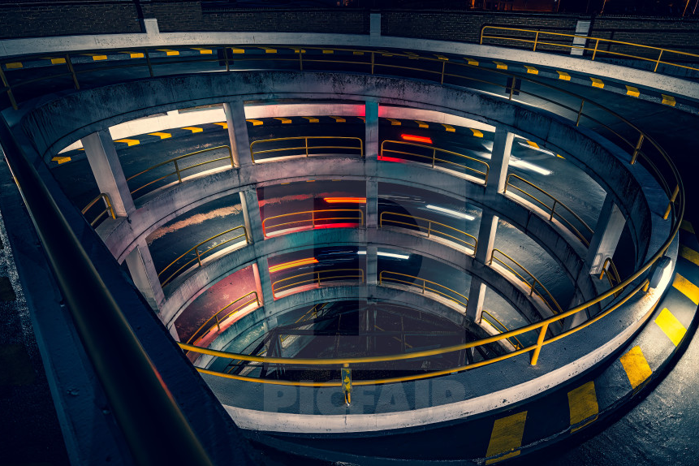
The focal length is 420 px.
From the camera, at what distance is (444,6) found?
118ft

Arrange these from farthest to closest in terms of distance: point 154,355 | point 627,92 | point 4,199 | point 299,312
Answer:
point 299,312, point 627,92, point 4,199, point 154,355

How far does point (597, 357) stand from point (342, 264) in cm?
1462

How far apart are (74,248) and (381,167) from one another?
1339cm

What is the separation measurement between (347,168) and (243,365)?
9.54 meters

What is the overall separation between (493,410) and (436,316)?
14138mm

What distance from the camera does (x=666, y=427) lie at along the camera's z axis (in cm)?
436

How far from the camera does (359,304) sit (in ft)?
64.3

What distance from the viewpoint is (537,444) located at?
4.35 metres

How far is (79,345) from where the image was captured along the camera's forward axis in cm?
264

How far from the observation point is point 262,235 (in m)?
16.5

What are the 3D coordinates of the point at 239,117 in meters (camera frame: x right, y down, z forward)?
(-3.51, -3.68, 13.85)

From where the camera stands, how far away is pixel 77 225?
3335 millimetres

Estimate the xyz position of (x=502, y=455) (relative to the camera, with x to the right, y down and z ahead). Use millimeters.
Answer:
(1608, 2326, 4255)

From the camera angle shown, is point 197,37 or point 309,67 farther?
point 197,37

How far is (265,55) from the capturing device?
751 inches

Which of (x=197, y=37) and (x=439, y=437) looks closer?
(x=439, y=437)

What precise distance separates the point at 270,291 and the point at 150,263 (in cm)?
529

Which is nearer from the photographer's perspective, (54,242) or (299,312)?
(54,242)

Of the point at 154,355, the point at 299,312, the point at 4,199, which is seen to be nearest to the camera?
the point at 154,355

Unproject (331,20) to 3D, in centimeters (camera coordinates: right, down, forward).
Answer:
(-80, -986, 2021)

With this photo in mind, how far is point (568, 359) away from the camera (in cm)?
496

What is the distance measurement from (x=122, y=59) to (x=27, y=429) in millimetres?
18635
